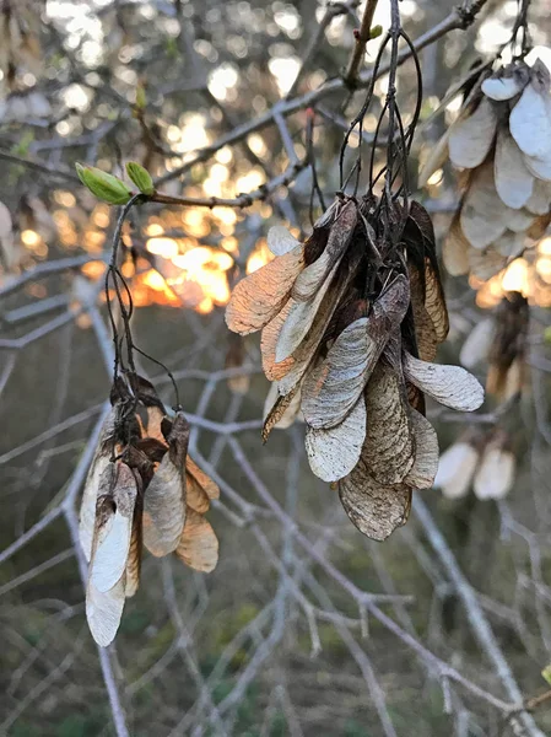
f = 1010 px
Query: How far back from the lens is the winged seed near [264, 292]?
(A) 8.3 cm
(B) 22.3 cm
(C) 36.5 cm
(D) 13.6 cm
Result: B
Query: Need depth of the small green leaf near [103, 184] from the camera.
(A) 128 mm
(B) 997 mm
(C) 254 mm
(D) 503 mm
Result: C
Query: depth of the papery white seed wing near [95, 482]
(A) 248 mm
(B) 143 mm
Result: A
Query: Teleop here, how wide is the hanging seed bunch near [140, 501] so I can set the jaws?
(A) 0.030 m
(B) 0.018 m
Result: A
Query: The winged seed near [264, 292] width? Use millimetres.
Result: 10 mm
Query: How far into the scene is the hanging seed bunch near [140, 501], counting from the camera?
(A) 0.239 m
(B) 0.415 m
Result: A
